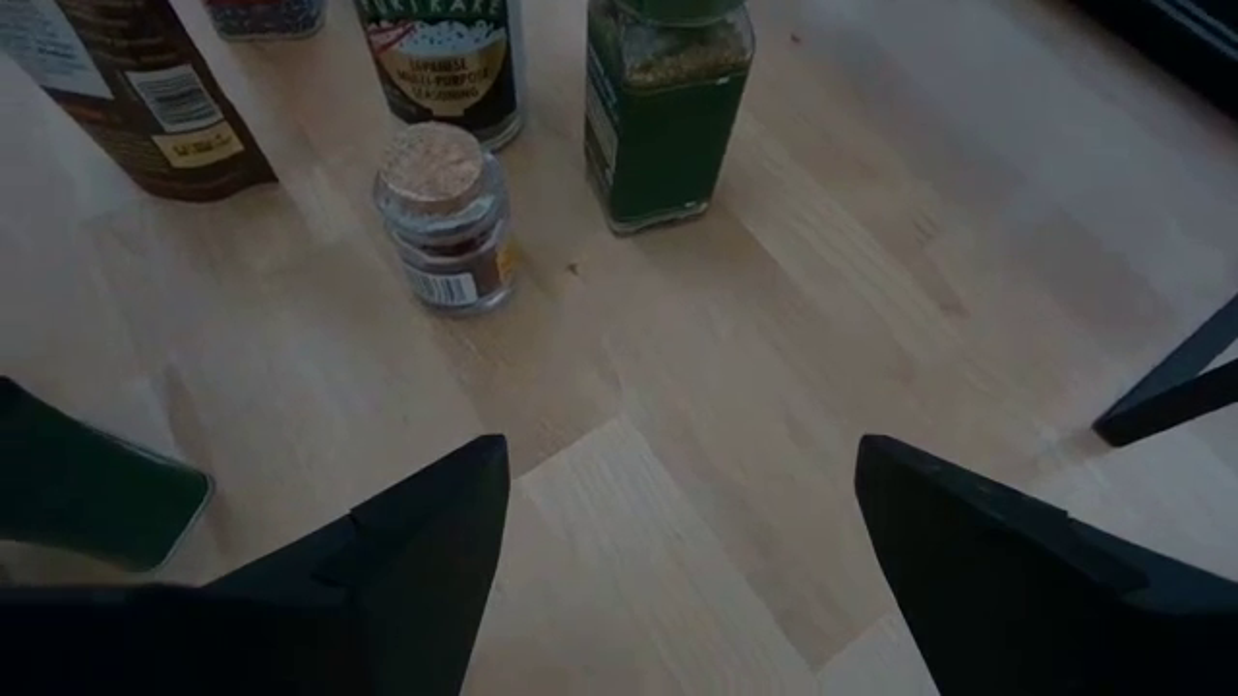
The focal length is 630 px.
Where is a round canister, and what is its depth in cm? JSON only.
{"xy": [440, 58], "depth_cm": 21.7}
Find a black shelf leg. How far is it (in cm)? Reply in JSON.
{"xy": [1180, 387], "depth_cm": 20.2}
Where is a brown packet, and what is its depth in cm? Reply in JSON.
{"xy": [146, 97], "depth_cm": 20.3}
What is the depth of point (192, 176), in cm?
23.4
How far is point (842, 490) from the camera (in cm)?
21.4
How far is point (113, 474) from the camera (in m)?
0.16
